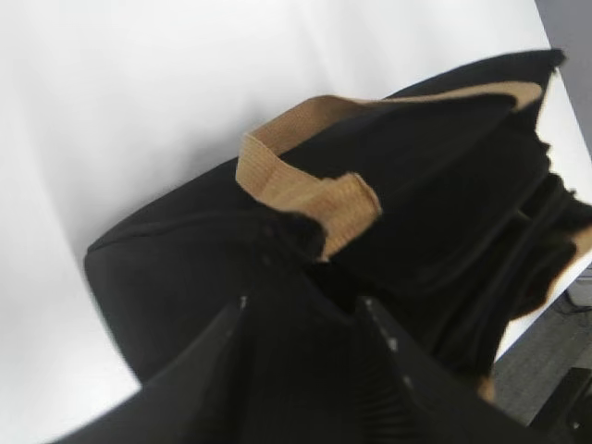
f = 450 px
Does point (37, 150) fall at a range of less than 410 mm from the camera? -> yes
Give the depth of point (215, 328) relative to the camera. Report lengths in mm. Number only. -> 97
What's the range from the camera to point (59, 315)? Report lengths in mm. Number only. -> 228
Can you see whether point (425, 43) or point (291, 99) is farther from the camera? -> point (425, 43)
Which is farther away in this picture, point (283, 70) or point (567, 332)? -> point (567, 332)
